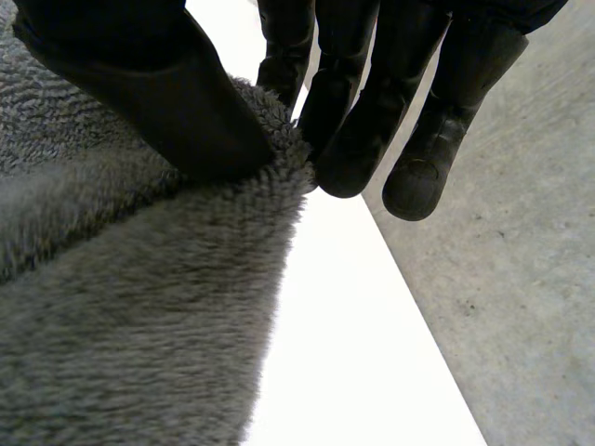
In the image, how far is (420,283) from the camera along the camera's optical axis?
1.980ft

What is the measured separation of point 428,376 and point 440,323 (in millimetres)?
88

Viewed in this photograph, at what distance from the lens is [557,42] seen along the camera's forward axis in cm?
48.9

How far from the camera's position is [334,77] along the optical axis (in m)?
0.144

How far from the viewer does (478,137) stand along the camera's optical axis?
552 millimetres

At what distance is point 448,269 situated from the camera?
1.887 ft

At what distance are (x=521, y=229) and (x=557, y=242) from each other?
0.045 m

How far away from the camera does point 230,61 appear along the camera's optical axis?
2.050 ft

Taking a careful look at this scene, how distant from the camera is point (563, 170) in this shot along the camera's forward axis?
0.481 metres

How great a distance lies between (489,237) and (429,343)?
18.7 centimetres

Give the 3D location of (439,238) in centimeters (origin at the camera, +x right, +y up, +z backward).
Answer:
(23.2, -3.0, -58.5)

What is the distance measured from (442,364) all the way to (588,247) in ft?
0.853

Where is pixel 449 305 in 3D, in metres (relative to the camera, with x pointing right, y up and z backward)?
(0.244, -0.134, -0.573)

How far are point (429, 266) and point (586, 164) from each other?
250 millimetres

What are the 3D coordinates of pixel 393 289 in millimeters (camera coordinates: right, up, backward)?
(159, -111, -586)

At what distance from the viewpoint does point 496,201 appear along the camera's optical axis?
0.532m

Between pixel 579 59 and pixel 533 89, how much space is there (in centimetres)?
5.8

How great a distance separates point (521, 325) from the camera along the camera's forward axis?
50.8 cm
